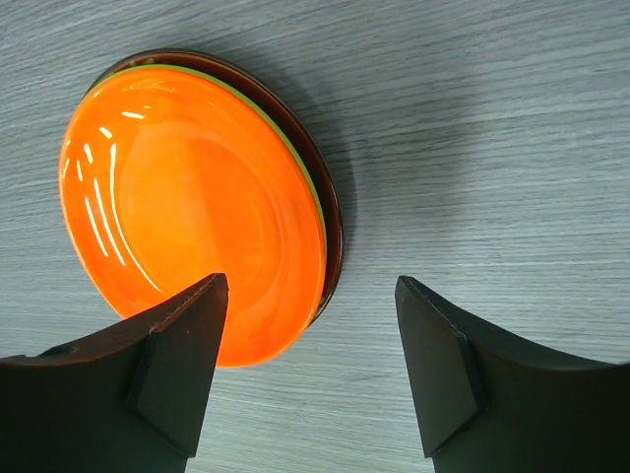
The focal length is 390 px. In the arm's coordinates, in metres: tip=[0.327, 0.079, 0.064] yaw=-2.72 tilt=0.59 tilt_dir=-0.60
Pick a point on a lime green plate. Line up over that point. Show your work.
Lime green plate: pixel (266, 116)
Spot straight below the gripper: (324, 263)
Error right in the image: about -0.025 m
Error up in the image: about 0.059 m
Image right, in the arm's axes = (cos(yaw), sin(yaw)) = (cos(-2.72), sin(-2.72)) = (-0.912, -0.409)
Image up, in the arm's axes = (-sin(yaw), cos(yaw)) = (0.409, -0.912)
Move = error right * image right + error up * image up = -0.025 * (-0.912, -0.409) + 0.059 * (0.409, -0.912) = (0.047, -0.044) m
Goal = tip + move = (0.327, 0.079) + (0.047, -0.044) = (0.374, 0.035) m
Distance to move = sqrt(0.047^2 + (-0.044)^2) = 0.064 m
Lined up before moving (within 0.02 m)? 0.064 >= 0.02, so no
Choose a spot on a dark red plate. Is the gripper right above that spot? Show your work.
Dark red plate: pixel (334, 211)
Spot straight below the gripper: (324, 263)
Error right in the image: about 0.000 m
Error up in the image: about 0.021 m
Image right, in the arm's axes = (cos(yaw), sin(yaw)) = (cos(-2.72), sin(-2.72)) = (-0.912, -0.409)
Image up, in the arm's axes = (-sin(yaw), cos(yaw)) = (0.409, -0.912)
Move = error right * image right + error up * image up = 0.000 * (-0.912, -0.409) + 0.021 * (0.409, -0.912) = (0.009, -0.019) m
Goal = tip + move = (0.327, 0.079) + (0.009, -0.019) = (0.336, 0.060) m
Distance to move = sqrt(0.009^2 + (-0.019)^2) = 0.021 m
Lined up (within 0.02 m)? 0.021 >= 0.02, so no
